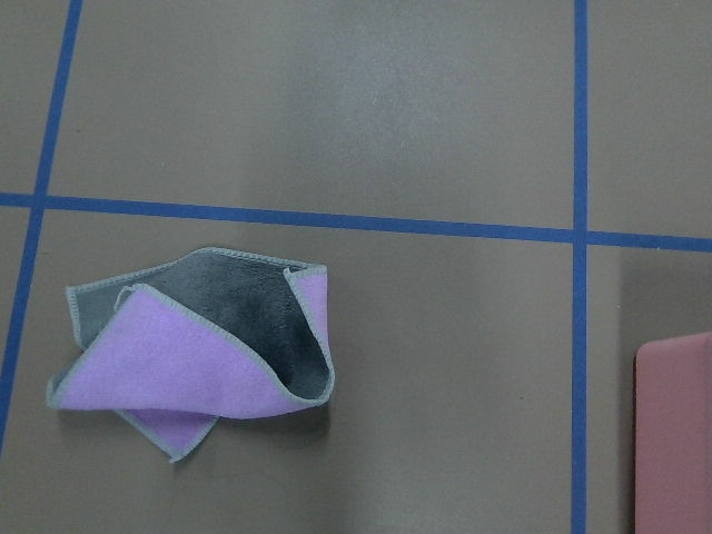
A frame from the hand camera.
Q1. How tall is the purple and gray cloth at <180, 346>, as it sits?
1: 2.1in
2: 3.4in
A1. 1

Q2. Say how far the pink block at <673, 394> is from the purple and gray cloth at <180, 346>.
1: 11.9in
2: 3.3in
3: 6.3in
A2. 1

